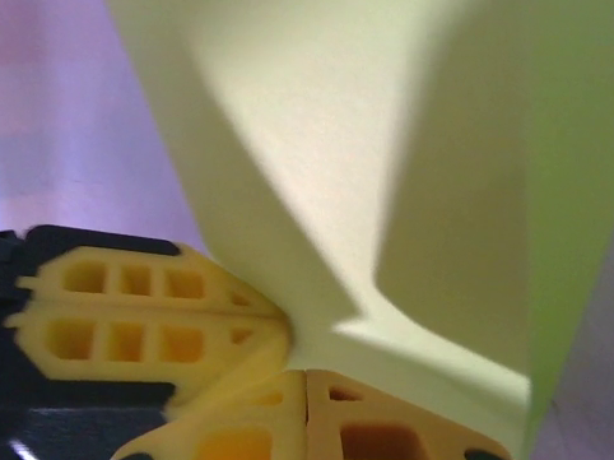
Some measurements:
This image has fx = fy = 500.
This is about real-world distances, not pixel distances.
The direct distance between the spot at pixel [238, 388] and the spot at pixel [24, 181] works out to 23.5 cm.
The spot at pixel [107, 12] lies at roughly 16.5 cm from the camera.
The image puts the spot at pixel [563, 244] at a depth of 8.0 cm.
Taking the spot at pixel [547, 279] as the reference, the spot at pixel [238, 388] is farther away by 3.5 cm.
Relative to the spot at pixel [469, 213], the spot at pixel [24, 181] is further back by 19.8 cm.
